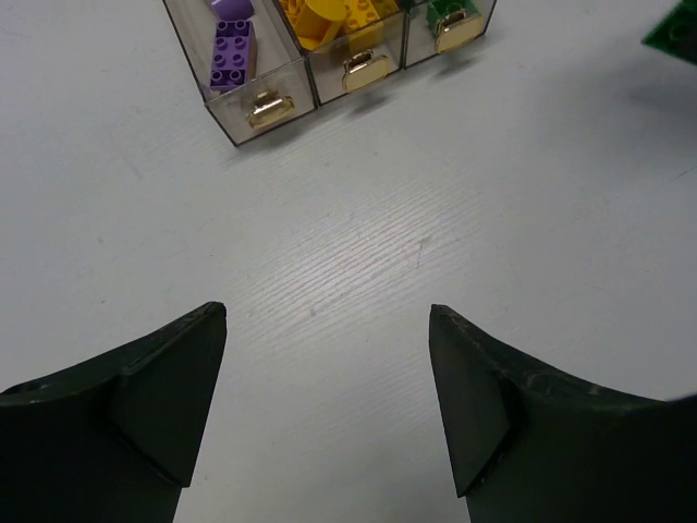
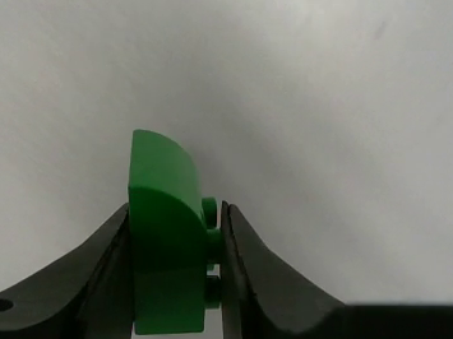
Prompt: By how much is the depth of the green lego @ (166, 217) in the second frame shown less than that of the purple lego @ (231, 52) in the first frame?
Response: 0.230 m

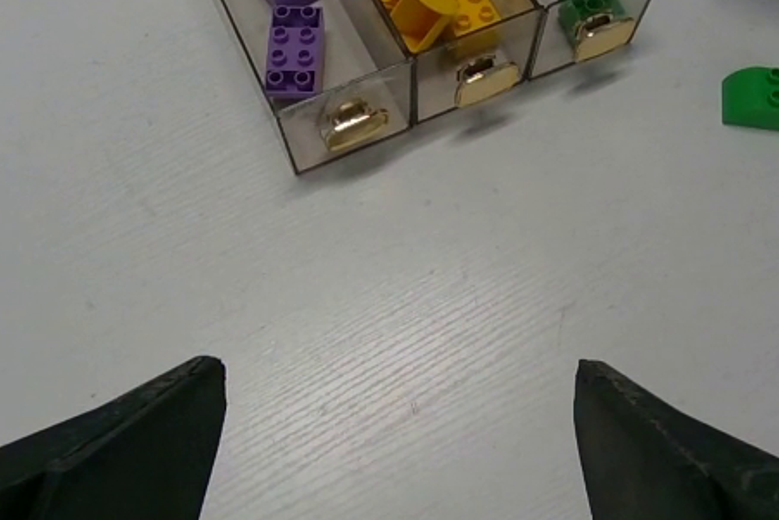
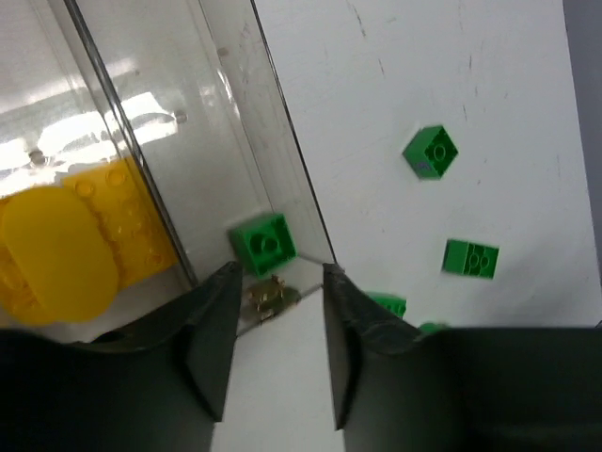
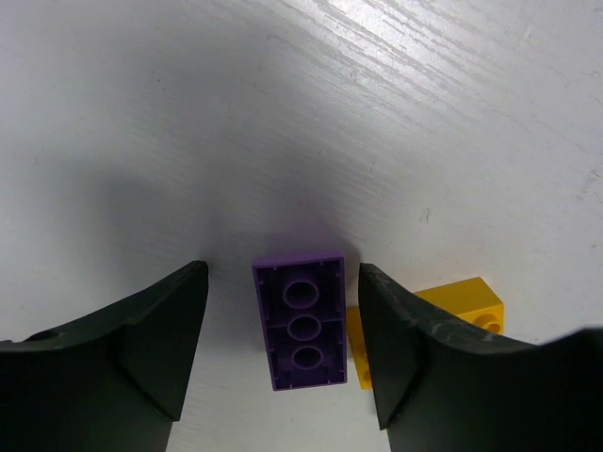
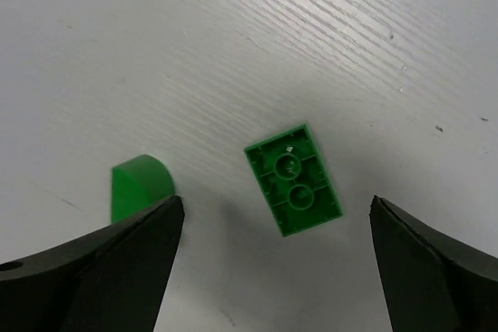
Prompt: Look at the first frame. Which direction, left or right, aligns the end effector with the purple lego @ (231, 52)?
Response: left

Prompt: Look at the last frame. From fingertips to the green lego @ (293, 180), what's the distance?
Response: 0.024 m

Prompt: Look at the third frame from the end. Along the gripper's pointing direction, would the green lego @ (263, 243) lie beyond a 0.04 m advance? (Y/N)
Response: Y

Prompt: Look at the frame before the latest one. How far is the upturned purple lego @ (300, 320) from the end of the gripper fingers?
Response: 0.021 m

